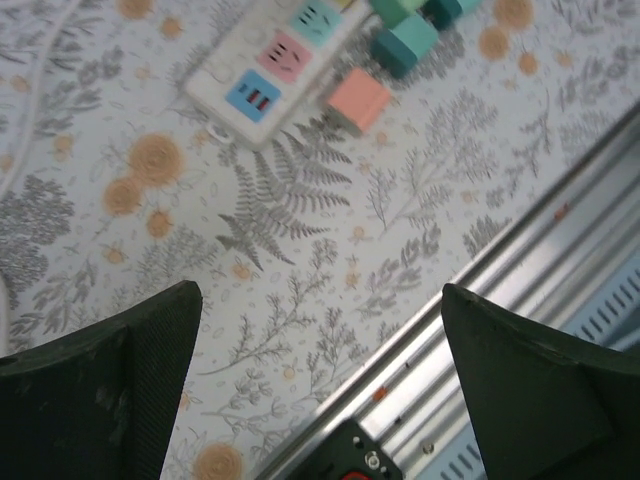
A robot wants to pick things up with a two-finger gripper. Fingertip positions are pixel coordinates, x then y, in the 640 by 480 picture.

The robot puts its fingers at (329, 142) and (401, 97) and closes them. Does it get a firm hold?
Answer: Yes

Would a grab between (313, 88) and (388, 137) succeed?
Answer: No

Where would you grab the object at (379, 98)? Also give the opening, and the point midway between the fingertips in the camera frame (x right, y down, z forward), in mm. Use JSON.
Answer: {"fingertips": [[331, 85], [380, 128]], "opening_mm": 57, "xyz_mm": [36, -120, 350]}

